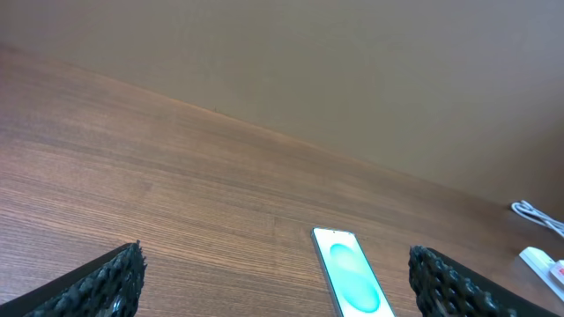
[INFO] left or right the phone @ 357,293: right
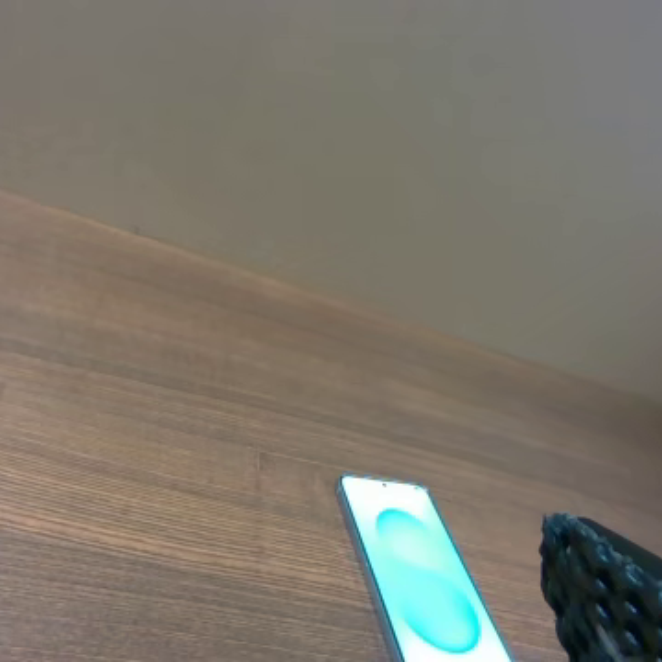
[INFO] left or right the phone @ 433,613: right
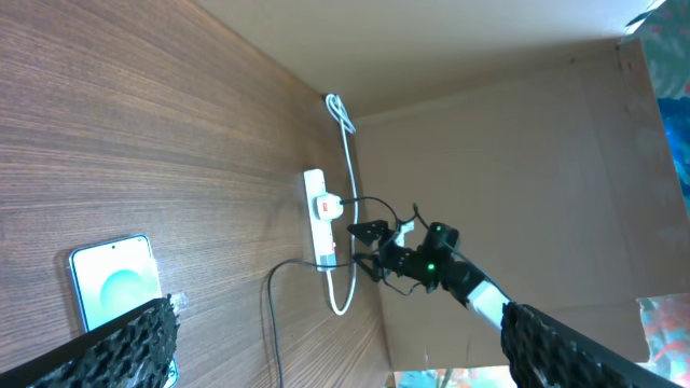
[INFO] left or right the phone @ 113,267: left
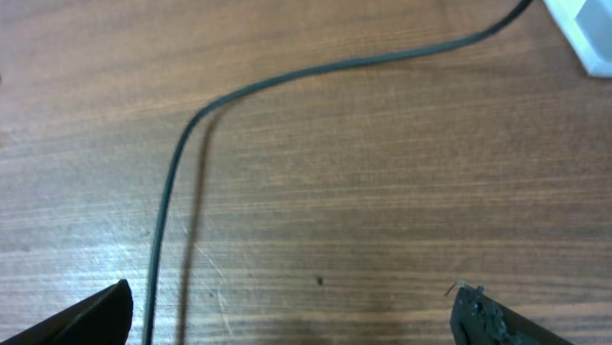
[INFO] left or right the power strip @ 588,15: right
